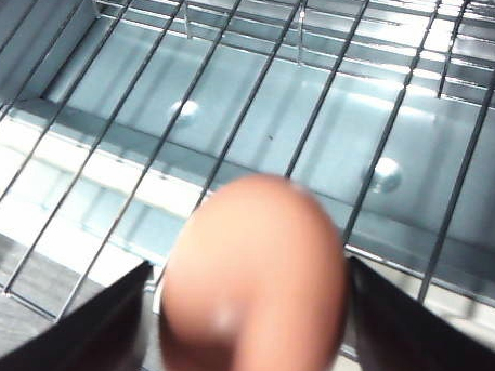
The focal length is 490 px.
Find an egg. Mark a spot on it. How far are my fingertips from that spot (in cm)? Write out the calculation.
Where the fingertips would meet: pixel (251, 274), depth ≈ 12.3 cm
Egg: pixel (252, 304), depth ≈ 10.6 cm
Forward = object depth − fingertip depth = 10.6 − 12.3 = -1.7 cm
Right of the fingertips ≈ 0.0 cm
Down from the fingertips ≈ 0.2 cm
Distance = √(forward² + right² + down²) = √((-1.7)² + 0.0² + 0.2²) = 1.7 cm
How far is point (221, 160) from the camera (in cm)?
20.4
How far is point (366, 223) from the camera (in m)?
0.191
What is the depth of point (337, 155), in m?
0.214
